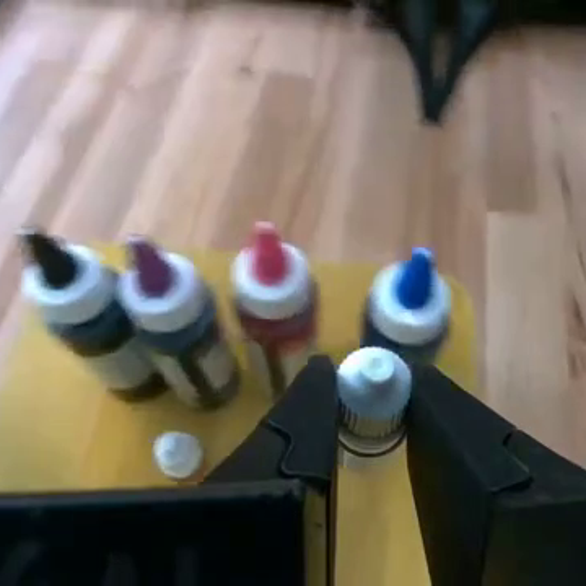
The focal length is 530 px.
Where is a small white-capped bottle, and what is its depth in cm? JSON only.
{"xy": [174, 453], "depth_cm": 21.1}
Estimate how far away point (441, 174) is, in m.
0.350
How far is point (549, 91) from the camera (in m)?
0.393
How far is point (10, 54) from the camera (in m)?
0.409
